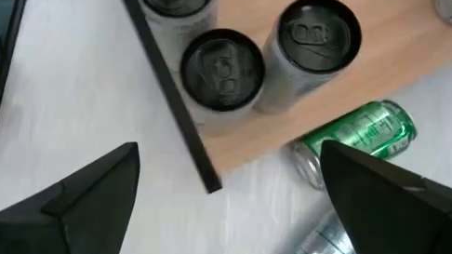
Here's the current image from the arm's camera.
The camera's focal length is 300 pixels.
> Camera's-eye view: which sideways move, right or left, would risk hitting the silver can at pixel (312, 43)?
right
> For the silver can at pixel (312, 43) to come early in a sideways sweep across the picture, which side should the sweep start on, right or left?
right
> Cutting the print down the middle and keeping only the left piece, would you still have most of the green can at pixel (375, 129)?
no
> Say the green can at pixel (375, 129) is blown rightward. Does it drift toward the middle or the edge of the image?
the edge
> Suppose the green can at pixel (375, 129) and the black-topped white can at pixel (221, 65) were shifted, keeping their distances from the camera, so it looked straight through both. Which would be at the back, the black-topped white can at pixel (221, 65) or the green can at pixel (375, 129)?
the green can
